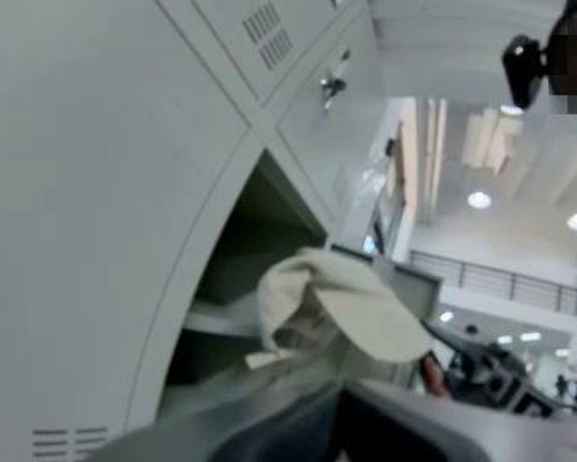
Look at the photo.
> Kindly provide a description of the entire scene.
A set of light grey metal lockers with ventilation slots fills much of the view, and one compartment stands open with a shelf inside. A pale cap is in front of the opening, above the dark, blurred shapes at the lower edge of the image. In the background, there is a bright indoor space with ceiling lights and a railing.
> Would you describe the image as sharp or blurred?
The image is noticeably blurred, particularly along its lower edge.
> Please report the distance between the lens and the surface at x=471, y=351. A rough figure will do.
About 21 centimetres
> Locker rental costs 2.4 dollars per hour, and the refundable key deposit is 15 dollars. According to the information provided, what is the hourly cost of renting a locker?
The hourly cost of renting a locker is 2.4 dollars.
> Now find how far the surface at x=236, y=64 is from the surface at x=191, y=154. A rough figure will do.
About 10 centimetres
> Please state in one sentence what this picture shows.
The picture shows a pale cap in front of an open compartment in a set of light grey metal lockers, viewed at a tilted angle.
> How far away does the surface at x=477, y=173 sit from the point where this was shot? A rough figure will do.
About 368 centimetres
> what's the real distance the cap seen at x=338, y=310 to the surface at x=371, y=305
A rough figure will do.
About 4 centimetres
